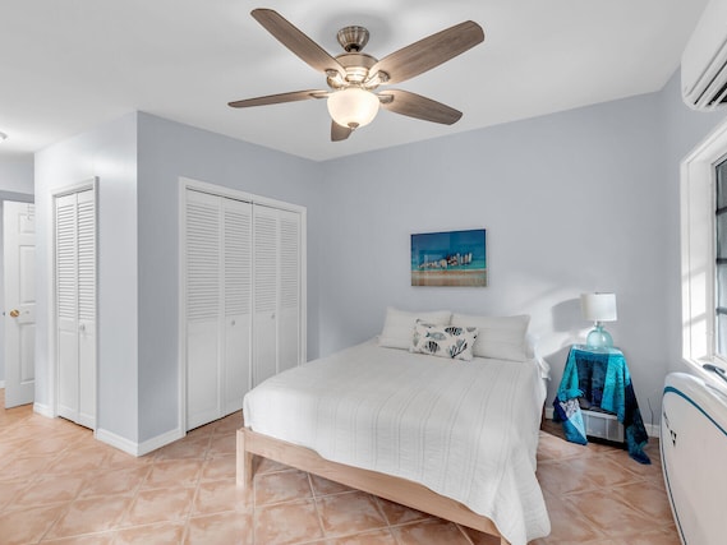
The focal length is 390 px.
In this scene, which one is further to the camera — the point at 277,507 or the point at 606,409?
the point at 606,409

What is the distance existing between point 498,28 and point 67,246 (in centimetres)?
367

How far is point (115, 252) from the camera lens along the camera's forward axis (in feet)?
9.53

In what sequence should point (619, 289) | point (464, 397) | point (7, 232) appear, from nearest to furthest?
point (464, 397)
point (619, 289)
point (7, 232)

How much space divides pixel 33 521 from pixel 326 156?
374 cm

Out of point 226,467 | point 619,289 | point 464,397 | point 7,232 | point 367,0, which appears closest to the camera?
point 367,0

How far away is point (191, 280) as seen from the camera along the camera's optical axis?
319cm

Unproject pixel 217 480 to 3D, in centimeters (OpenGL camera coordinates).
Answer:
(-92, -132, -243)

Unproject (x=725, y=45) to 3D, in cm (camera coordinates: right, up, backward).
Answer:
(124, 78, -140)

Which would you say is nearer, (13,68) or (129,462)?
(13,68)

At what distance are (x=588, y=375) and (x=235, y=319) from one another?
2.93m

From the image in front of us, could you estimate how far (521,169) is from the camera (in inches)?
136

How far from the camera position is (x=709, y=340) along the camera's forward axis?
2.57m

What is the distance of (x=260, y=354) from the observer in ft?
12.7

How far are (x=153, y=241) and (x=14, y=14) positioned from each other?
4.89 feet

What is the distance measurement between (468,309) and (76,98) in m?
3.50

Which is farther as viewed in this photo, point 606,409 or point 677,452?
point 606,409

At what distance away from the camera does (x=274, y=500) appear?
2226 mm

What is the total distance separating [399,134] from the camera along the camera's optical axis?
369 cm

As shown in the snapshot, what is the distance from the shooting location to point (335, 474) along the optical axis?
82.1 inches

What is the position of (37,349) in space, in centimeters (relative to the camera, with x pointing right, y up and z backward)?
(-308, -72, -356)

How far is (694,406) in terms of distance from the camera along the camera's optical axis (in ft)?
6.25

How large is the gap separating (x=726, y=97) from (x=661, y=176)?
4.86 ft
